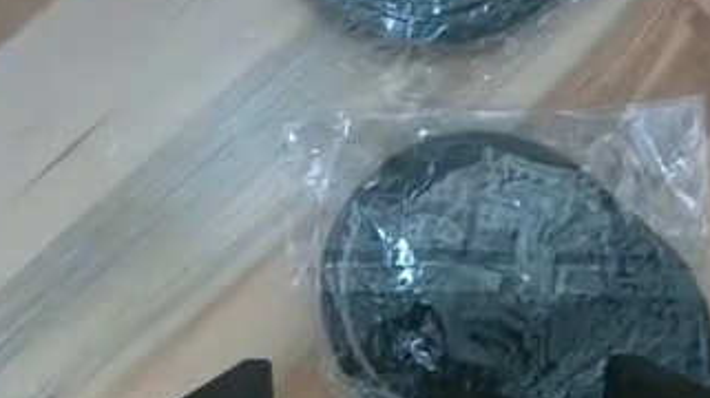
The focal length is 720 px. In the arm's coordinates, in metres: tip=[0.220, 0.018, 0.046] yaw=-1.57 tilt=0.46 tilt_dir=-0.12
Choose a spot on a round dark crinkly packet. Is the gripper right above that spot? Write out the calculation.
Round dark crinkly packet: at (509, 317)
Spot straight below the gripper: (414, 356)
Error right in the picture ≈ 0.023 m
Error up in the picture ≈ 0.009 m
Picture right, in the arm's axes = (cos(yaw), sin(yaw)) = (cos(-1.57), sin(-1.57)) = (0.001, -1.000)
Picture up, in the arm's axes = (-sin(yaw), cos(yaw)) = (1.000, 0.001)
Move = error right × picture right + error up × picture up = 0.023 × (0.001, -1.000) + 0.009 × (1.000, 0.001) = (0.009, -0.023) m
New position = tip + move = (0.220, 0.018) + (0.009, -0.023) = (0.229, -0.005) m
Distance to move = √(0.009² + (-0.023)²) = 0.025 m
Lined up (within 0.02 m)? 0.025 ≥ 0.02, so no
